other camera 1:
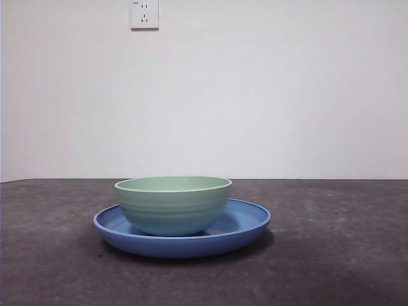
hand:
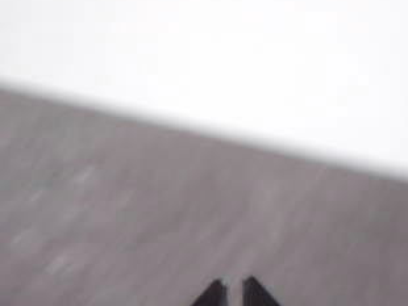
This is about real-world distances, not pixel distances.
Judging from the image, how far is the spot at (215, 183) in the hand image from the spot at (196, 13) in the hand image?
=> About 24.1 centimeters
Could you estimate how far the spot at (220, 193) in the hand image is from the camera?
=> About 70.7 centimeters
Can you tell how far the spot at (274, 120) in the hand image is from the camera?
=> About 81.7 centimeters
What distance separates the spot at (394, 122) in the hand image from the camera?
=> About 73.9 centimeters
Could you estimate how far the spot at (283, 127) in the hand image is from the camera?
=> About 81.5 centimeters
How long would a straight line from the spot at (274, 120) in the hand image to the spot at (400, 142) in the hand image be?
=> About 17.2 centimeters
